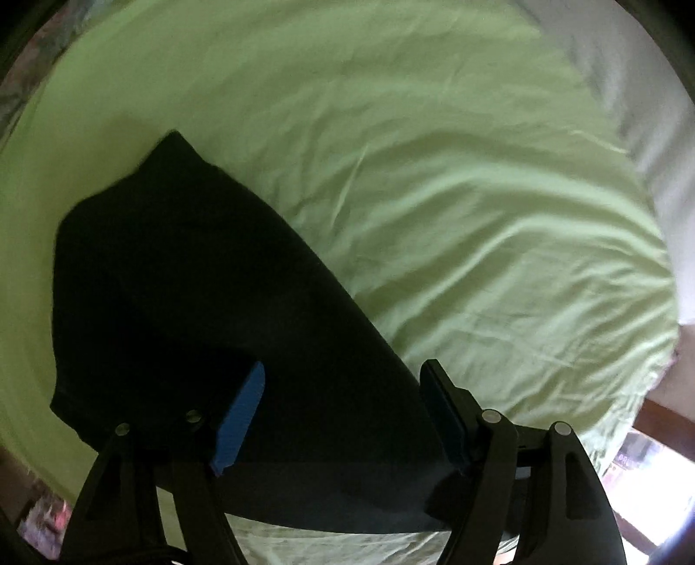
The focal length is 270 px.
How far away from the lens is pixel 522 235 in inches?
6.08

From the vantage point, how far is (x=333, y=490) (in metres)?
0.13

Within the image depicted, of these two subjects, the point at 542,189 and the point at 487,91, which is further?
the point at 542,189

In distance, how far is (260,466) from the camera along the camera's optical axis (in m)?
0.13

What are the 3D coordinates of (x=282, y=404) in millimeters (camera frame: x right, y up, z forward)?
(-32, -60, 132)

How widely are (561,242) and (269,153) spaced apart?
22.9cm

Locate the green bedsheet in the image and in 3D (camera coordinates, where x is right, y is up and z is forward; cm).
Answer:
(434, 174), at (5.1, 6.5, 13.2)

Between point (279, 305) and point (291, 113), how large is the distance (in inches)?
4.26

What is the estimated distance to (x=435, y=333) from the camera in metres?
0.16

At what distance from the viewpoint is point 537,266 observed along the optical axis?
0.534 ft

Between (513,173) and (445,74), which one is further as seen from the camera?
(513,173)

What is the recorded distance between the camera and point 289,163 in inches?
5.30

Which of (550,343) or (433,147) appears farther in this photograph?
(550,343)

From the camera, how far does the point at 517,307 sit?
6.43 inches

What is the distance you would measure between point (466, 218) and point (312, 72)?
124mm

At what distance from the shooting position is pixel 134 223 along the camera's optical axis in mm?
121

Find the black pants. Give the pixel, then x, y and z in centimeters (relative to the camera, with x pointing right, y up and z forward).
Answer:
[208,304], at (-6.9, -0.7, 12.7)

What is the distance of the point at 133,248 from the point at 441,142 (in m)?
0.19

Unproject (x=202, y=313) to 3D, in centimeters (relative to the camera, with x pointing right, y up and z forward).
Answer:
(-7.3, -1.1, 12.6)
